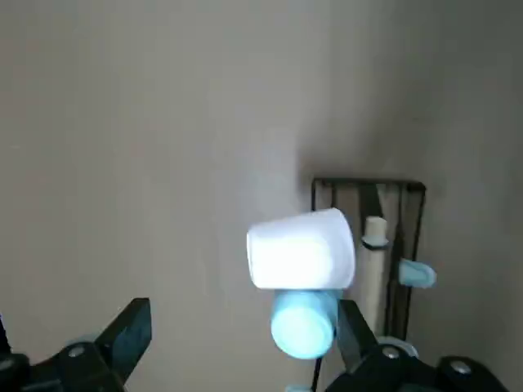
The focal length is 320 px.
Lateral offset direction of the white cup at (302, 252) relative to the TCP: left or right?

From the hand's current position, the white cup at (302, 252) is to the right.

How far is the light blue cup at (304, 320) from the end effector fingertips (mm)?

The gap from the gripper tips to the light blue cup at (304, 320) is around 146 millimeters.

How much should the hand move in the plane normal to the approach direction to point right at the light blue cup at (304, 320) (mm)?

The sideways and vertical offset from the gripper's axis to the light blue cup at (304, 320) is 43 millimeters to the right and 72 millimeters down.

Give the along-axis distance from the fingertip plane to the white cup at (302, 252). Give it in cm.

In the gripper's forward direction, the gap from the tips to the white cup at (302, 252) measures 11.2 centimeters.

